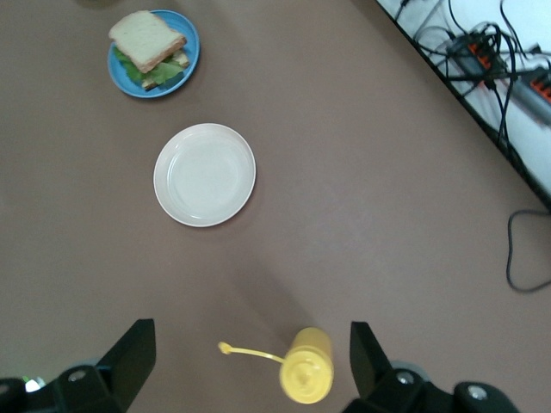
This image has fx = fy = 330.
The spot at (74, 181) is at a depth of 68.7 cm.
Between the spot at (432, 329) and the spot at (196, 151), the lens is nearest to the spot at (432, 329).
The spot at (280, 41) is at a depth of 67.3 cm.
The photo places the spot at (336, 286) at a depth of 57.4 cm.
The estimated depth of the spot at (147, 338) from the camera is 14.2 cm.
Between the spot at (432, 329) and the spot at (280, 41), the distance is 60.6 cm.
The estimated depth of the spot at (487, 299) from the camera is 53.6 cm.
